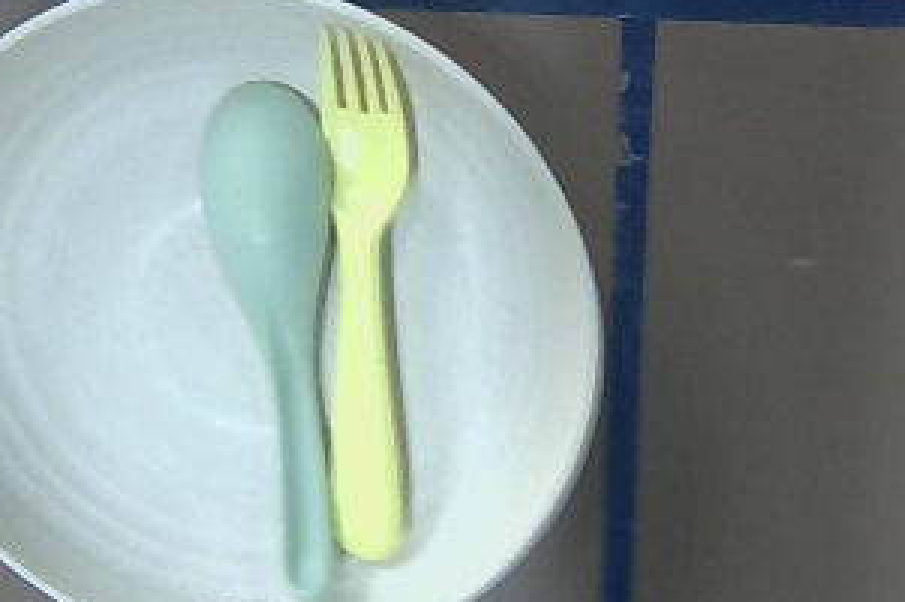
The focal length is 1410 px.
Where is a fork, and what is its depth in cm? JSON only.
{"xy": [368, 127], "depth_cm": 38.6}
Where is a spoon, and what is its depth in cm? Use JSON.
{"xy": [266, 164], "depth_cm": 38.6}
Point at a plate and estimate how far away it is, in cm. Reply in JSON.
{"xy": [67, 353], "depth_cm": 41.5}
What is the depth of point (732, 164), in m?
0.41
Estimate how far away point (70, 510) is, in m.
0.42
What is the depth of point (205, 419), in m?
0.42
